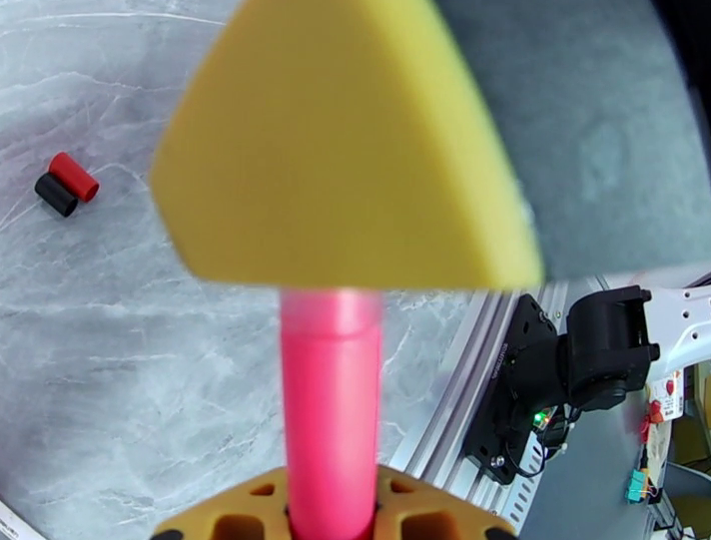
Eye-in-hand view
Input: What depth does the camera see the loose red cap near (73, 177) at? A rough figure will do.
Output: about 8in
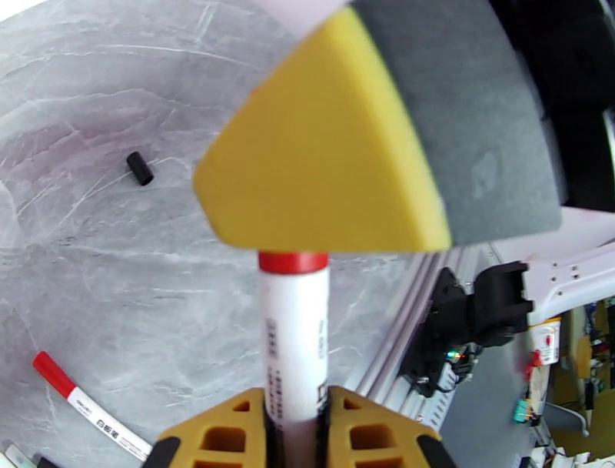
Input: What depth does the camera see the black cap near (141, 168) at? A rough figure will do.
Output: about 10in
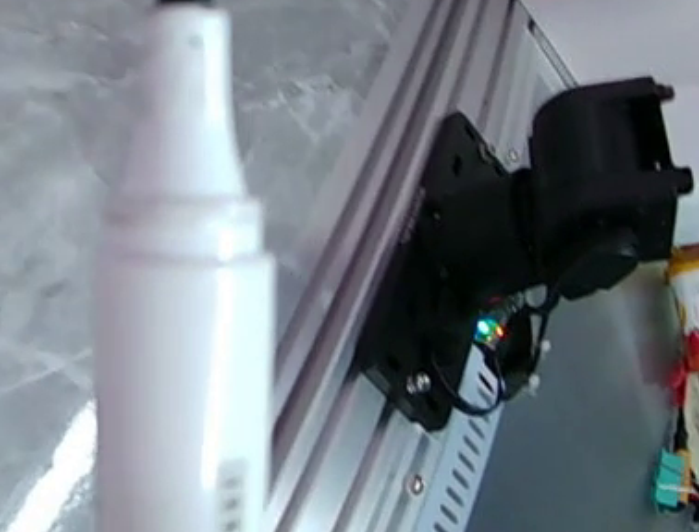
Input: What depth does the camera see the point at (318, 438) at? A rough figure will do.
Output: about 13in
